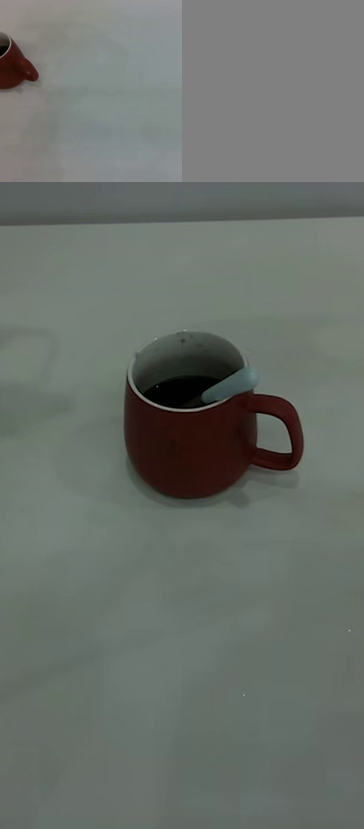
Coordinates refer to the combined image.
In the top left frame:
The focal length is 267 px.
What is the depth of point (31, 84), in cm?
55.8
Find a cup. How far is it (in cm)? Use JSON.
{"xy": [5, 72], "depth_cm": 52.1}
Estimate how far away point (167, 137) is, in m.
0.51
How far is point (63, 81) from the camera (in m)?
0.56
